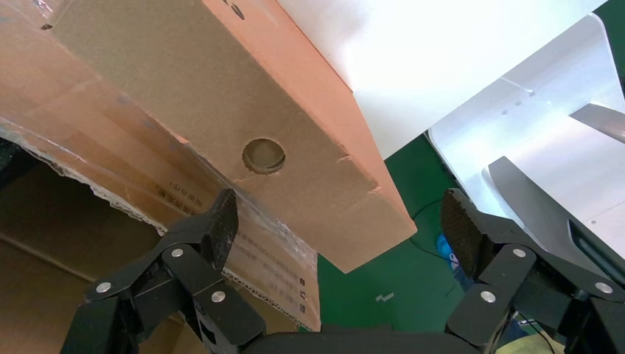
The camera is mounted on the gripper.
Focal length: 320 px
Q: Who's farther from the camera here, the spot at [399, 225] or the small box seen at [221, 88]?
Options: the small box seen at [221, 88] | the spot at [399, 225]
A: the spot at [399, 225]
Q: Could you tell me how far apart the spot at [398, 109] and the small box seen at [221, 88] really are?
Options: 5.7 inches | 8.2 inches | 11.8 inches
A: 11.8 inches
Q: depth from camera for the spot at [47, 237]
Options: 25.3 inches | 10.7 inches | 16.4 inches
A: 16.4 inches
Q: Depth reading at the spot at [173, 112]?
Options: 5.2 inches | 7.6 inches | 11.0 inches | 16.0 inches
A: 5.2 inches
